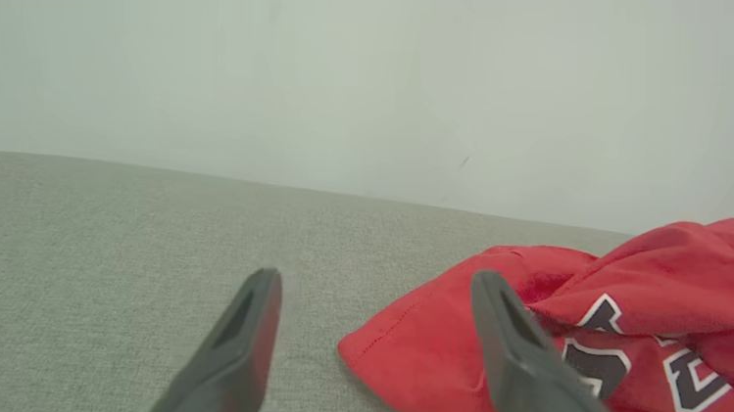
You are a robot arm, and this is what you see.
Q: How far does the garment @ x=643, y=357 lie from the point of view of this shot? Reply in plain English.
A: In this image, the depth of the garment @ x=643, y=357 is roughly 19.7 cm.
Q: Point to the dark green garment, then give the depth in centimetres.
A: No dark green garment in view, so I can't say.
